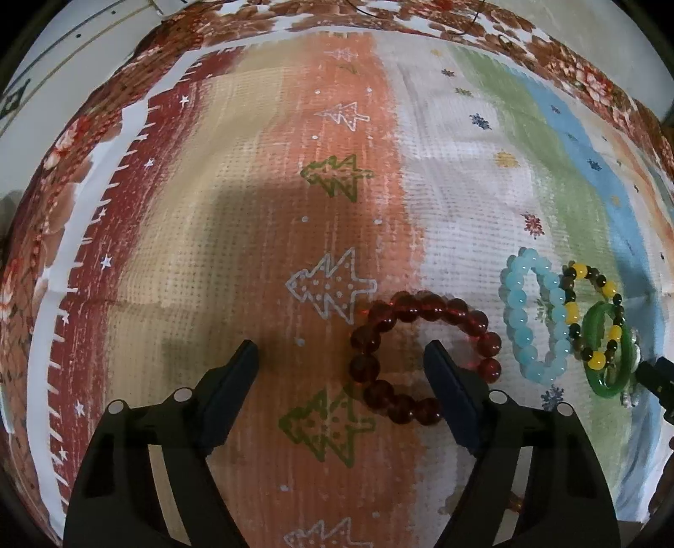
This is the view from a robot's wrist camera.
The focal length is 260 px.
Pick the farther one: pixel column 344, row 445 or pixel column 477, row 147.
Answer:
pixel column 477, row 147
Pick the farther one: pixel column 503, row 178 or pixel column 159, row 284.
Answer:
pixel column 503, row 178
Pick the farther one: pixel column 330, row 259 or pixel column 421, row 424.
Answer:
pixel column 330, row 259
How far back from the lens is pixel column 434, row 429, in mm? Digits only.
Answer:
100
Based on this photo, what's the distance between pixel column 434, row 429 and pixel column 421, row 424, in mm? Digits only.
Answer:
7
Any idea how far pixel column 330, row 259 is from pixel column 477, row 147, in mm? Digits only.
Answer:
151
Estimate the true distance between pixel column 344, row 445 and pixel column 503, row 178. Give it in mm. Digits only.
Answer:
198
